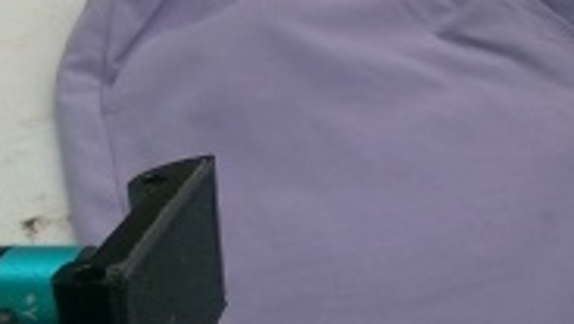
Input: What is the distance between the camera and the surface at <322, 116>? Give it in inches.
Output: around 9.3 in
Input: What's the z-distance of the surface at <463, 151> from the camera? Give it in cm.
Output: around 22.3 cm
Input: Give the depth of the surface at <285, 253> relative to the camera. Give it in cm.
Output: around 18.5 cm
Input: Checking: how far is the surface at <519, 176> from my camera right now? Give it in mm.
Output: around 213 mm
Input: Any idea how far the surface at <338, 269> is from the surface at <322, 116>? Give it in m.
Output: around 0.071 m
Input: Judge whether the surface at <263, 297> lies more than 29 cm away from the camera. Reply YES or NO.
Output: NO
